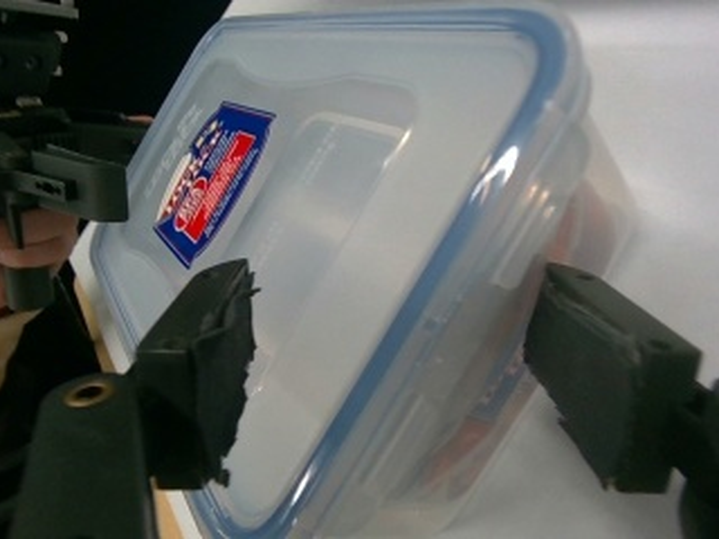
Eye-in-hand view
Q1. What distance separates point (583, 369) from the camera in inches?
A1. 3.0 inches

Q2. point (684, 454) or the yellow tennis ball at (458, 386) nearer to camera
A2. The camera can't see the yellow tennis ball from here.

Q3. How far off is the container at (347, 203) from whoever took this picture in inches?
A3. 4.1 inches

